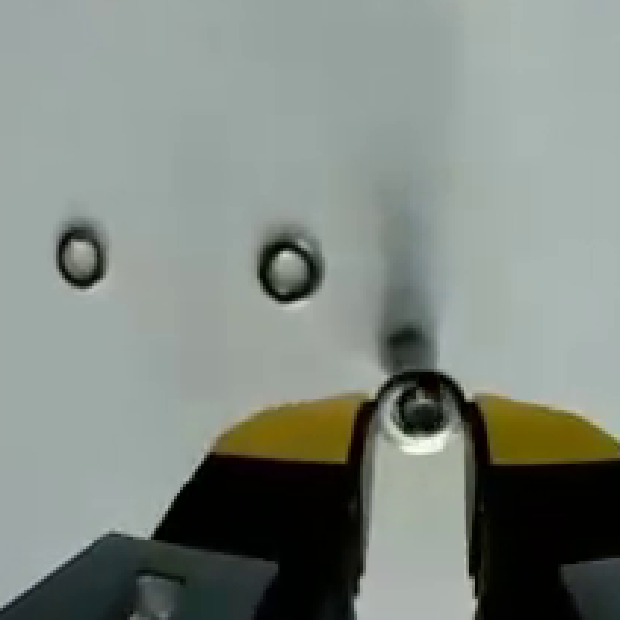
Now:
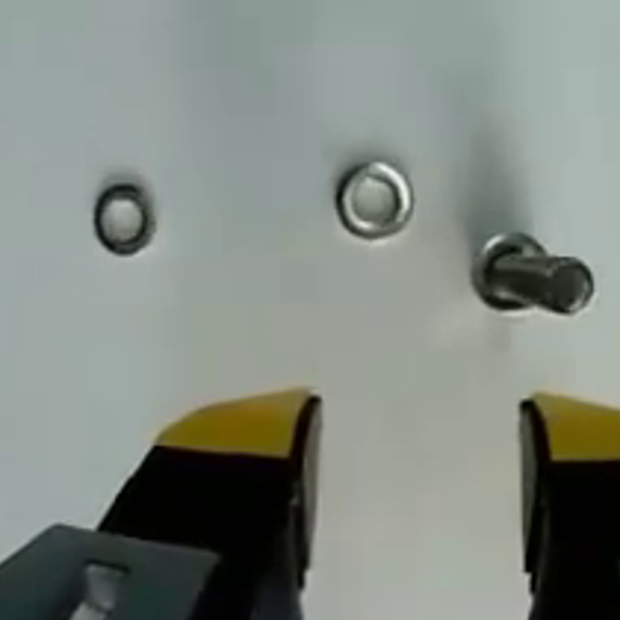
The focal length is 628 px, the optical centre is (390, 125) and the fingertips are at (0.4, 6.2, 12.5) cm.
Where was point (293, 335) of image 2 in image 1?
[217, 377]
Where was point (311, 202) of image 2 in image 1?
[238, 265]
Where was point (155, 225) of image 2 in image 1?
[107, 266]
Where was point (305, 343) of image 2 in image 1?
[227, 386]
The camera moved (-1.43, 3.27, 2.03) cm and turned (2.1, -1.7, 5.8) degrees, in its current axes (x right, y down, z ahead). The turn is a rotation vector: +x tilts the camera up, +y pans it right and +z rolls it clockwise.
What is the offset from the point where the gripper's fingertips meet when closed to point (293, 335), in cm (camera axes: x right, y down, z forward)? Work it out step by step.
In image 1: (217, 377)
Lens distortion: too large to triangulate
Estimated depth ≈ 15.1 cm
Right of the camera ≈ -2.5 cm
Down from the camera ≈ 5.3 cm
Offset = (right, down, depth) - fingertips = (-2.5, 5.3, 15.1) - (0.4, 6.2, 12.5) = (-2.9, -0.9, 2.6) cm
If I closed now, would that point be between the fingertips? no
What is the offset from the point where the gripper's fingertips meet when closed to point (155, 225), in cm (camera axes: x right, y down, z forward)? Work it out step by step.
In image 1: (107, 266)
Lens distortion: too large to triangulate
Estimated depth ≈ 15.7 cm
Right of the camera ≈ -6.3 cm
Down from the camera ≈ 2.7 cm
Offset = (right, down, depth) - fingertips = (-6.3, 2.7, 15.7) - (0.4, 6.2, 12.5) = (-6.7, -3.5, 3.2) cm
If I closed now, would that point be between the fingertips? no
